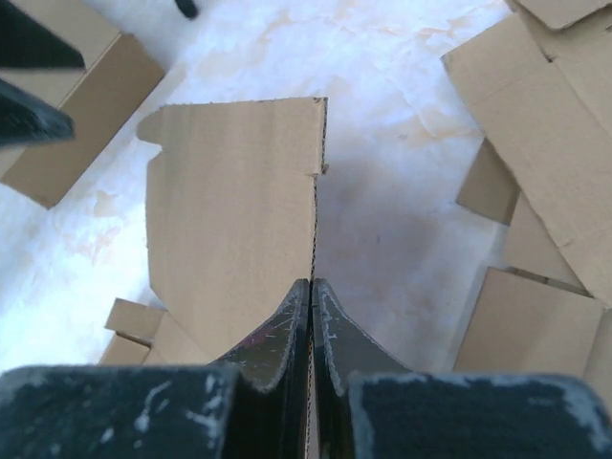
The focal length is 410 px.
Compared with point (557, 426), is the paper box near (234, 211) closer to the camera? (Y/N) N
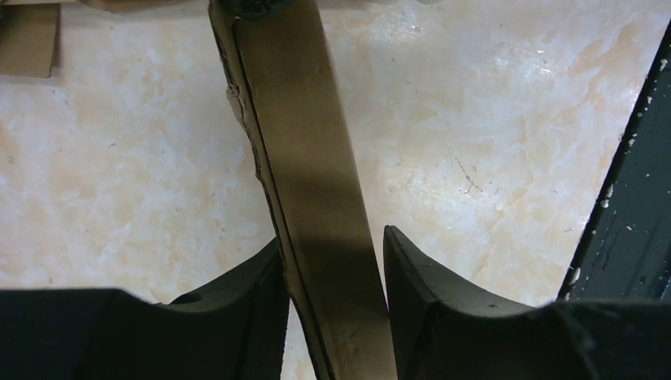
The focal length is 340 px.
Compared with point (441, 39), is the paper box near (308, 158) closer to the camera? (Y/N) Y
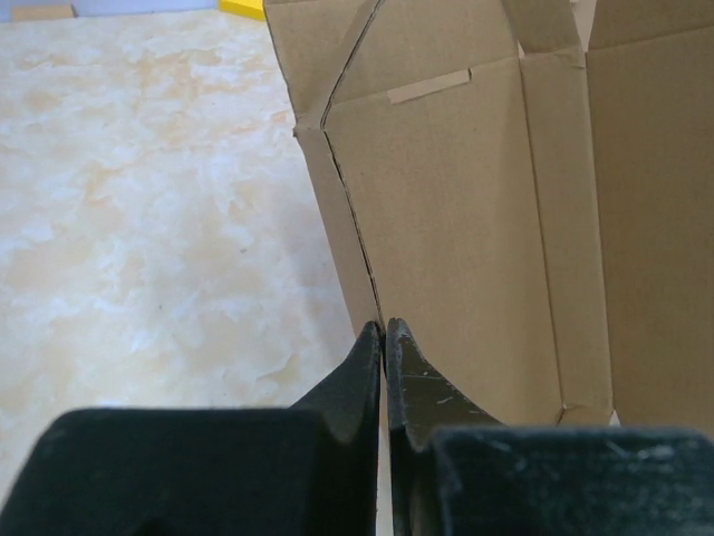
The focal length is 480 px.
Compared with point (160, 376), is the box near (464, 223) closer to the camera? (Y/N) Y
